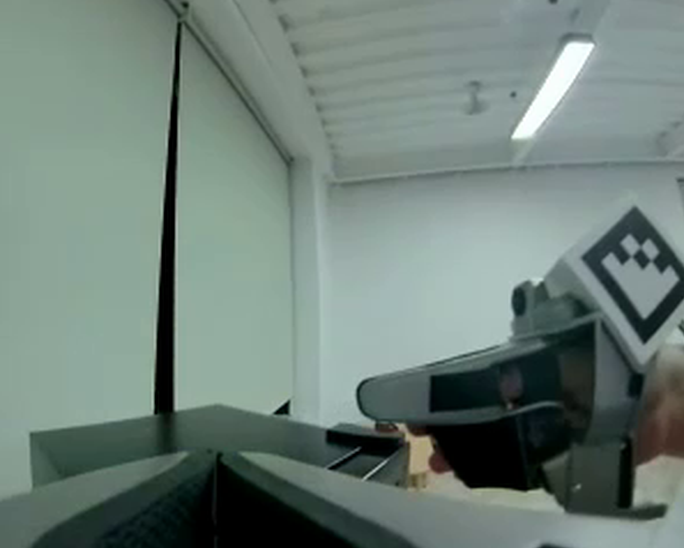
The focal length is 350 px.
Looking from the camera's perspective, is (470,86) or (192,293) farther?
(470,86)

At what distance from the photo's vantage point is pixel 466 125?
133.22 inches

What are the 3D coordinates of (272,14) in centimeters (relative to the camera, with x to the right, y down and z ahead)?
(-29.1, -149.4, 173.4)

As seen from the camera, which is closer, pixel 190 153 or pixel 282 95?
pixel 190 153

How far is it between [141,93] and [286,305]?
192.4cm

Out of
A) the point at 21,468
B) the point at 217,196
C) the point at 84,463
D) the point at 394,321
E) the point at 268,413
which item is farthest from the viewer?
the point at 394,321

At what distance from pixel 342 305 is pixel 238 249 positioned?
2.275 m

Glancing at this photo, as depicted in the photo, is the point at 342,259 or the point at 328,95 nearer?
the point at 328,95

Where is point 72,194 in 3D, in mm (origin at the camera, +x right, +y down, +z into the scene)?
(-657, -213, 681)

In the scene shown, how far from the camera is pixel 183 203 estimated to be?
121.5 centimetres

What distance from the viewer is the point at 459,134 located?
3.581 meters

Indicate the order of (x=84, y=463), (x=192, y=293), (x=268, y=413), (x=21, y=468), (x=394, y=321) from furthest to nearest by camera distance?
(x=394, y=321), (x=268, y=413), (x=192, y=293), (x=21, y=468), (x=84, y=463)

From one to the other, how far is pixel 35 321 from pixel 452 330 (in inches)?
147.95

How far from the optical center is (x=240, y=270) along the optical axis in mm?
1763

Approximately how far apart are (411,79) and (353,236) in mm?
1812

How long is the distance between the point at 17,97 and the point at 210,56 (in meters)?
1.290

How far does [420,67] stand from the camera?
247.6cm

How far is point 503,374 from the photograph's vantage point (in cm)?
18.0

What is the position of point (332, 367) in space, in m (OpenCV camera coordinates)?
(-0.066, 0.917, 3.449)

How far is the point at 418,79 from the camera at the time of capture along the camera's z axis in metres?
2.605

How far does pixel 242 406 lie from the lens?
168.6cm

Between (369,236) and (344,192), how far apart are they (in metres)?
0.593

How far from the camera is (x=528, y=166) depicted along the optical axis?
395.9cm
